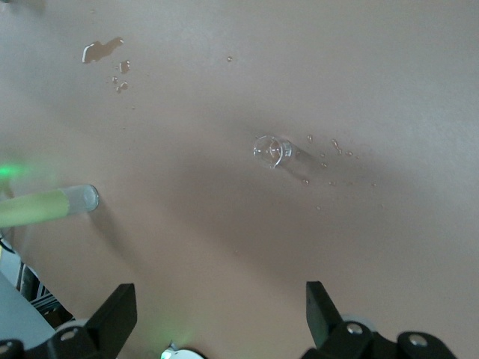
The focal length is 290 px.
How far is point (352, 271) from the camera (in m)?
0.488
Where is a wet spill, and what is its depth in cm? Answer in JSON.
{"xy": [103, 50], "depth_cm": 69.0}
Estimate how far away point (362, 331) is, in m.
0.102
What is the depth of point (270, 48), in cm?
50.2
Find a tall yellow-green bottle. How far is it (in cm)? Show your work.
Location: (44, 207)
Edges: (45, 191), (51, 220)
Apparent size = √((51 − 45)² + (220 − 191)²) = 30 px
Physical size ≈ 6.7 cm
Depth = focal length × physical size / apparent size = 290 × 6.7 / 30 = 64.8 cm
